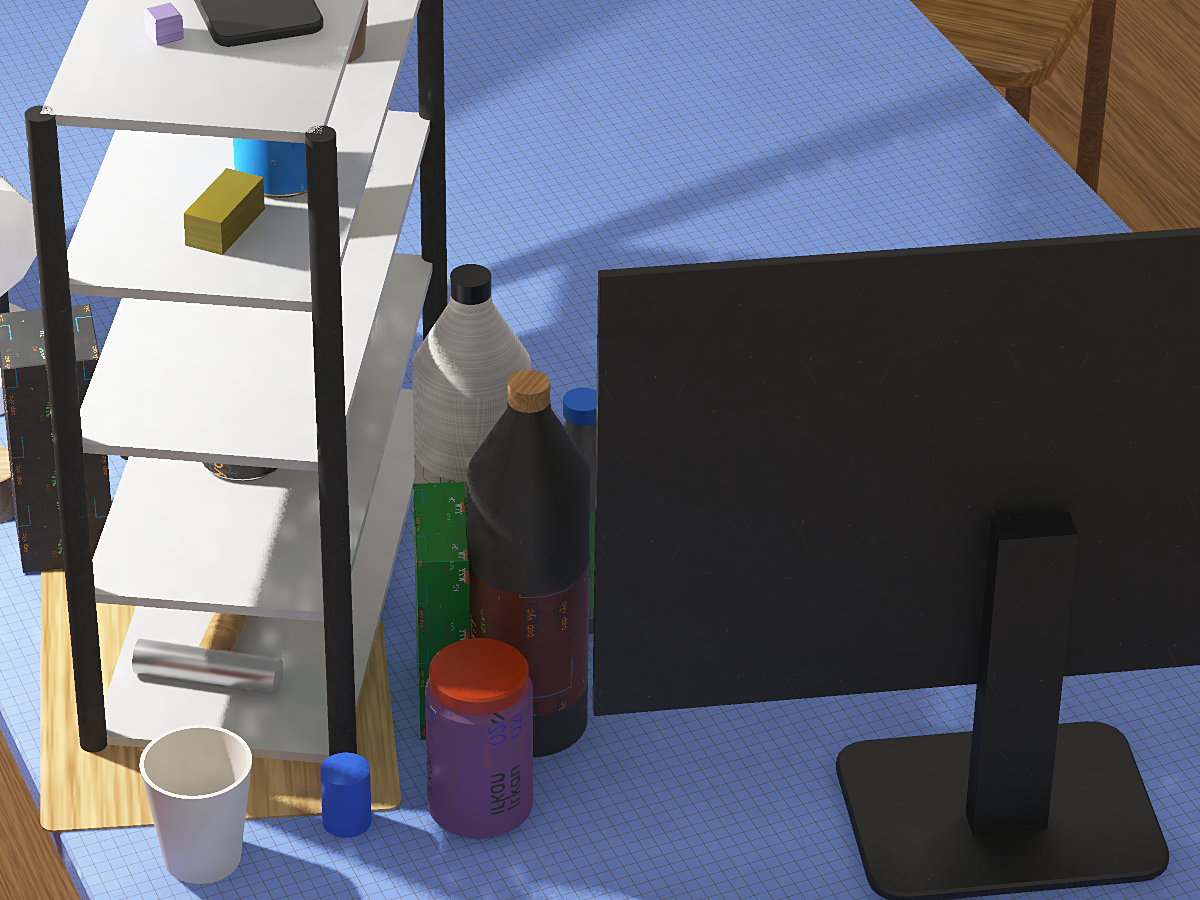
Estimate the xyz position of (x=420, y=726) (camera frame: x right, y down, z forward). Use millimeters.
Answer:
(-133, 205, 2967)

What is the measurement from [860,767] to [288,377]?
1.671 ft

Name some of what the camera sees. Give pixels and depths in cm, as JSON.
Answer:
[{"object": "cylinder", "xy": [346, 795], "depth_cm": 286.2}, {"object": "block", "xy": [224, 211], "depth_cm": 274.3}]

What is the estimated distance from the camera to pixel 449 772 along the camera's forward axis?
2.85 meters

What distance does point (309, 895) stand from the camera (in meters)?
2.84

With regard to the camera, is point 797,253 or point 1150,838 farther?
point 797,253

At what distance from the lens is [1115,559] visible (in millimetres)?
2781

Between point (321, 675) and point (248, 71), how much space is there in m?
0.54

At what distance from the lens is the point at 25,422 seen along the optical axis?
9.981ft

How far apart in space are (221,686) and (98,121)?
54.3cm

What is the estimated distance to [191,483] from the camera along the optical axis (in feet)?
9.80

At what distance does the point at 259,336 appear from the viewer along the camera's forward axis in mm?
2905

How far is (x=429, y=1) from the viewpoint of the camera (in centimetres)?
308.0

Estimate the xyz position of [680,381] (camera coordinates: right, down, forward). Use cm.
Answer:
(5.3, -4.5, 263.7)

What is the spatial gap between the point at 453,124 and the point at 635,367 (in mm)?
1082

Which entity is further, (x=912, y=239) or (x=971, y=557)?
(x=912, y=239)

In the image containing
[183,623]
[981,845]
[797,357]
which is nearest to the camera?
[797,357]

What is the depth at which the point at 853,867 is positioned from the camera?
112.98 inches
